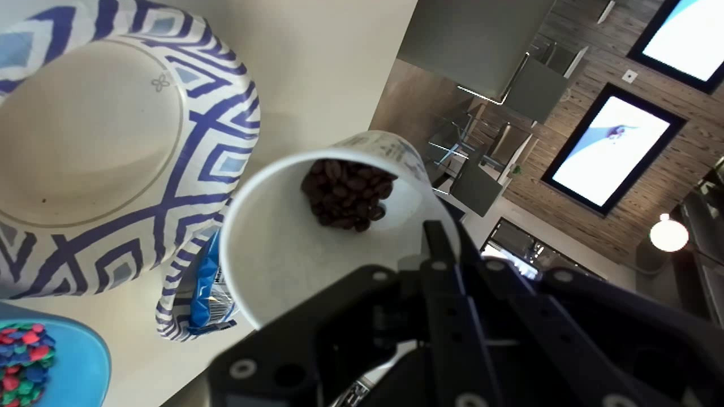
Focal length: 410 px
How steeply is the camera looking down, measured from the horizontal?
17°
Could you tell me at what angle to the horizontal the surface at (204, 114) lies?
65°
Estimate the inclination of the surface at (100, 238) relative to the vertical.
24°
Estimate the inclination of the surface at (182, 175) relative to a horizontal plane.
55°
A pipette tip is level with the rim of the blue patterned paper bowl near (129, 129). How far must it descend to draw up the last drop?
0.036m
